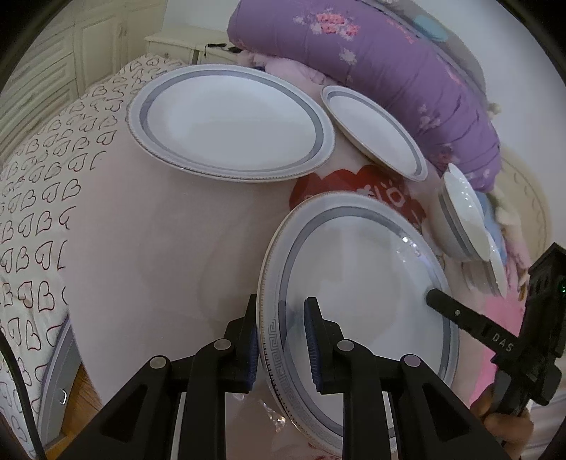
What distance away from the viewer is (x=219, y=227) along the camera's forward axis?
0.419 ft

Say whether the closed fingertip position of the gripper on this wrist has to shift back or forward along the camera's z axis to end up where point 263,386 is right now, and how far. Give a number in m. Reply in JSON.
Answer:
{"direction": "back", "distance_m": 0.029}

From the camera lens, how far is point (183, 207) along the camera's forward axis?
0.407ft

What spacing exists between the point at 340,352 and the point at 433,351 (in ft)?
0.43

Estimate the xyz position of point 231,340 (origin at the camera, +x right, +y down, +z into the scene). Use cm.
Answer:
(-1.9, 3.5, 7.8)

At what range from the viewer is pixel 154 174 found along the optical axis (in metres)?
0.12

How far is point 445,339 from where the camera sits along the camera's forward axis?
0.14 meters

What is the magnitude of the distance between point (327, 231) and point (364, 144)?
0.14 m

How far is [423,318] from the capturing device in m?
0.15

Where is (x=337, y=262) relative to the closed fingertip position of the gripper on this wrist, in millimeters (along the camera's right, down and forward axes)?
(34, -27, 3)

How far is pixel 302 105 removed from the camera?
7.70 inches

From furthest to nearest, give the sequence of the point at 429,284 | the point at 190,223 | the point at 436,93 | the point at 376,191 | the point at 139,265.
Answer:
the point at 436,93 > the point at 376,191 > the point at 429,284 > the point at 190,223 > the point at 139,265

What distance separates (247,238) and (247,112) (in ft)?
0.42

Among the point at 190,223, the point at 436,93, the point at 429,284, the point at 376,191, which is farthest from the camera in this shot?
the point at 436,93

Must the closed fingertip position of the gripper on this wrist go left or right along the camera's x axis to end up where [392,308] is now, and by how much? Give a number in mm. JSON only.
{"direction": "right", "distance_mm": 78}

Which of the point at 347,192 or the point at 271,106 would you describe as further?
the point at 271,106

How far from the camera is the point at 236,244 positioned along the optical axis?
128mm

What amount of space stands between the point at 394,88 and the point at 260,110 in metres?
0.43

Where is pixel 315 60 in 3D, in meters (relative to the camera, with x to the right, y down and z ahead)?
(0.084, -0.469, 0.404)

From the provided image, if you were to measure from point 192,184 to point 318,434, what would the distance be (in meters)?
0.15

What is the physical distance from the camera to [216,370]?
60 millimetres

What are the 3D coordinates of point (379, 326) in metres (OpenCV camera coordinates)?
(0.064, 0.052, 0.132)

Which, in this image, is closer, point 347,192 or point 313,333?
point 313,333

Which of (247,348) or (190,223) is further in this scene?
(190,223)

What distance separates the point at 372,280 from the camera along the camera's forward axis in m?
0.14

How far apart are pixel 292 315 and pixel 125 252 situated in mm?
96

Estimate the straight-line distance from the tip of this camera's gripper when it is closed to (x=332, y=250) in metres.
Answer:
0.05
